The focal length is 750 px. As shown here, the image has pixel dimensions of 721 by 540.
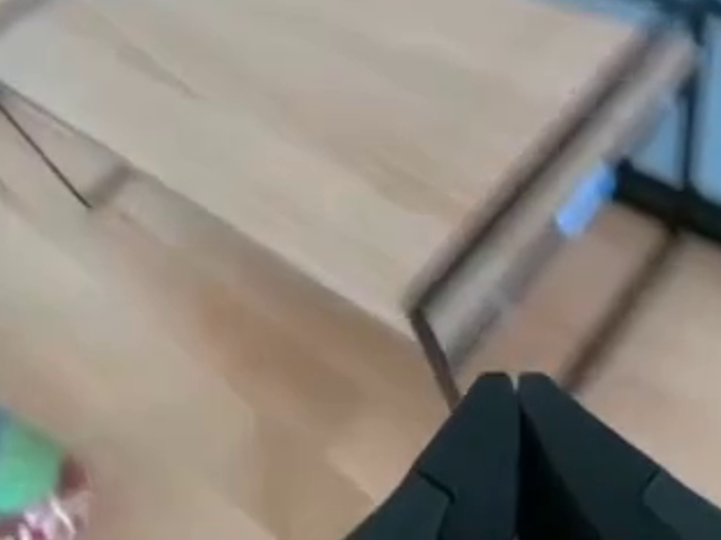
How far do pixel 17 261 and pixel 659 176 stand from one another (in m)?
0.471

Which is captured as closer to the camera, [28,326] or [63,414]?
[63,414]

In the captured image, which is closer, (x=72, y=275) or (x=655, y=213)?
(x=655, y=213)

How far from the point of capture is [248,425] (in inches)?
17.78

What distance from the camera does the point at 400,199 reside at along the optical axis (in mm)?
320

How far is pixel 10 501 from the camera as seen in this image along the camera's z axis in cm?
40.2

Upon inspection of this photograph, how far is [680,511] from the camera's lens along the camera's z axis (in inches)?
2.38

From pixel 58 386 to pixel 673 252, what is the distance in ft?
1.320

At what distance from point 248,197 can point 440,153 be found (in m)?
0.090

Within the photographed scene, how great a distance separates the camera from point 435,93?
1.159 ft

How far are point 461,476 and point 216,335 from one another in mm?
443

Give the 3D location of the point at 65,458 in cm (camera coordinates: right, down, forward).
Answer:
(-16.5, 10.7, 44.3)

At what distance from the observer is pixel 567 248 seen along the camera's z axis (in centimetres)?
46.0

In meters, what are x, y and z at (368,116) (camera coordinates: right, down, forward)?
(0.005, -0.073, 0.358)

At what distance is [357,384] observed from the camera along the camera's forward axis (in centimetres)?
44.7

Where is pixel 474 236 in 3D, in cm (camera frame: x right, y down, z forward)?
(4.4, -1.3, 28.0)

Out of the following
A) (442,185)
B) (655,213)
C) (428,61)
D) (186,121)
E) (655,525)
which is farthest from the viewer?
(655,213)

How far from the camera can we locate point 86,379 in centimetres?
50.8

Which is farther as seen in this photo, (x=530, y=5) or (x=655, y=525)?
(x=530, y=5)

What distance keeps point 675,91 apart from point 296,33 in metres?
0.203

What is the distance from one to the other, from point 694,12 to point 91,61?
33.3 cm

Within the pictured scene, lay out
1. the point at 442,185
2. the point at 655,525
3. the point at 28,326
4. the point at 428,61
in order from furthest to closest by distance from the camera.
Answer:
the point at 28,326
the point at 428,61
the point at 442,185
the point at 655,525

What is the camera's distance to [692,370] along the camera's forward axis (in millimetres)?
390
